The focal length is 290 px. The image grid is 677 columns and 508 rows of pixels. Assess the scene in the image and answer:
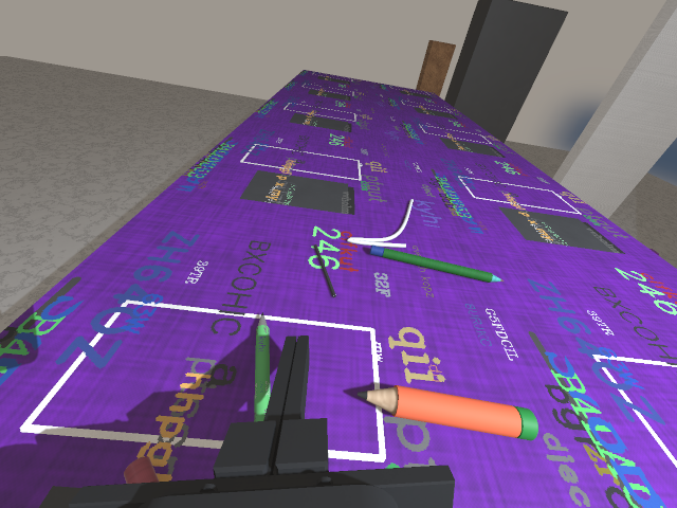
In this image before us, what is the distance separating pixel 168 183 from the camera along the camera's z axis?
6.117 ft

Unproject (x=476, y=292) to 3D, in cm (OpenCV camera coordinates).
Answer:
(13.7, 3.8, 28.6)

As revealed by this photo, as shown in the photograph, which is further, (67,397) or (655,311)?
(655,311)

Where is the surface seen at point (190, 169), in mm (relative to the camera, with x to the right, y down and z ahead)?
(-206, -118, 402)

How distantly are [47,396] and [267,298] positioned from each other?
0.137 metres

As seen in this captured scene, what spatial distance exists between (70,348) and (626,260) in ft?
1.941

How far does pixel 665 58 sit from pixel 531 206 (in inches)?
73.45

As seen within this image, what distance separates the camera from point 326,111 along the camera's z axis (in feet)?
2.621

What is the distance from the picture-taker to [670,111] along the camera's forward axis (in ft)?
5.205

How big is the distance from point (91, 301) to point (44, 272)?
1385 mm

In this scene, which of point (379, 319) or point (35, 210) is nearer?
point (379, 319)

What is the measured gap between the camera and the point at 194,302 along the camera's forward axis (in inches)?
8.89

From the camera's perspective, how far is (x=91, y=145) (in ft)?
6.997

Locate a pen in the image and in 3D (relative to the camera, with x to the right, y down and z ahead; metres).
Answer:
(434, 264), at (0.099, 0.010, 0.298)

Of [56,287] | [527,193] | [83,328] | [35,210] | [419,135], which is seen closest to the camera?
[83,328]

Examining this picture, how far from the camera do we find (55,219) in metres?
1.426

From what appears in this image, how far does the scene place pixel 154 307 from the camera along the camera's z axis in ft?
0.711

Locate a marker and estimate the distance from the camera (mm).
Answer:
(455,411), 171 mm

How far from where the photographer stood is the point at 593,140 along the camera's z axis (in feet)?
5.539
